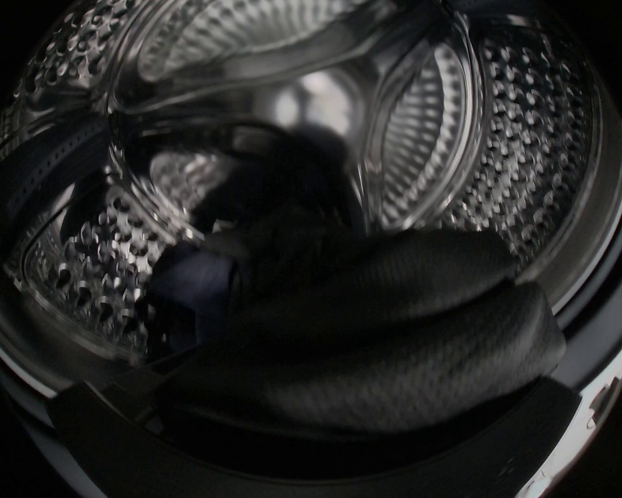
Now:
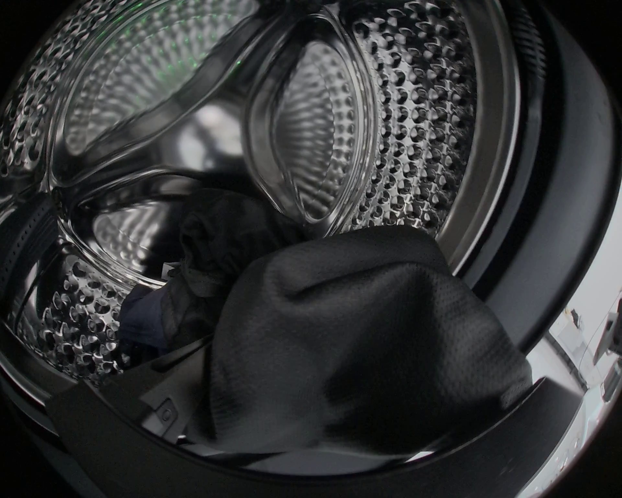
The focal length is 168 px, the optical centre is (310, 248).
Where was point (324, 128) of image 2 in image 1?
[426, 135]
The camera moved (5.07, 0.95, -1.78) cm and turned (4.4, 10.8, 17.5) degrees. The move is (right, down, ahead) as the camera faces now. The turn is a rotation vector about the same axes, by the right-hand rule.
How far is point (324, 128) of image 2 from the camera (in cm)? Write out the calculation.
Match in image 1: (426, 135)
Lens distortion: too large to triangulate
Depth by eye ≈ 23.0 cm
